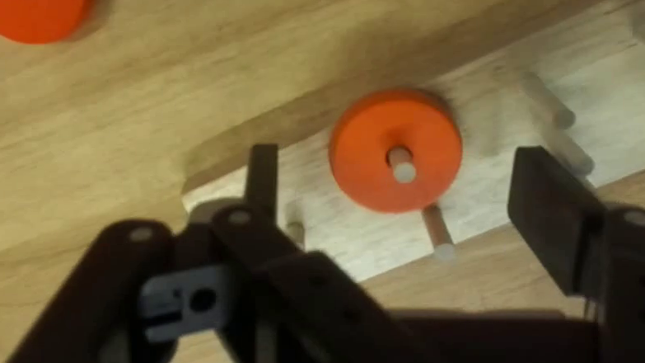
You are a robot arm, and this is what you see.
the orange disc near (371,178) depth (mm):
176
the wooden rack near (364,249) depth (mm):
194
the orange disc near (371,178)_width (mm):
38
